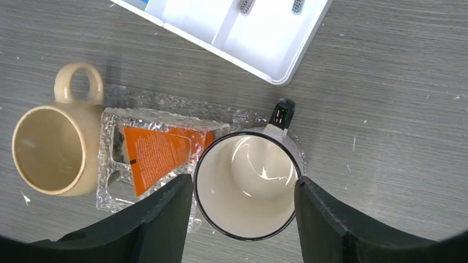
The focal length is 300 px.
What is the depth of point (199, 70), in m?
0.338
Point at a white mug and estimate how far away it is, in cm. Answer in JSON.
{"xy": [249, 165], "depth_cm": 32.7}
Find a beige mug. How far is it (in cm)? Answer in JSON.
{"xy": [55, 138], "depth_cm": 32.5}
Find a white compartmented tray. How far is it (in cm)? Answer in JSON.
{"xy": [262, 40], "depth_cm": 31.7}
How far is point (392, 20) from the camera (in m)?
0.291
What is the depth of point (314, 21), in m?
0.273
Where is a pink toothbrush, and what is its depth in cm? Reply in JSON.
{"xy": [247, 1], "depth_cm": 31.4}
